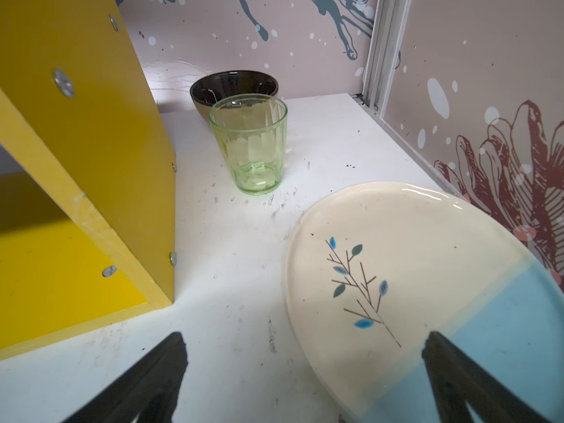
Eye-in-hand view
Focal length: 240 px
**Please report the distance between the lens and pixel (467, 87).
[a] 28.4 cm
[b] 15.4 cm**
a

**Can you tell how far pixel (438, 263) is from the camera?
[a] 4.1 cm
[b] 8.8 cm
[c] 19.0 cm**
c

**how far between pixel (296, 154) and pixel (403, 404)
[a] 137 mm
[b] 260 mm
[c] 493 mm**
b

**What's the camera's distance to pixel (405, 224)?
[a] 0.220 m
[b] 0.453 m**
a

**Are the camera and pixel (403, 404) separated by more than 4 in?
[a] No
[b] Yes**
b

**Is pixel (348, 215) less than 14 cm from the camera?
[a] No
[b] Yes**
a

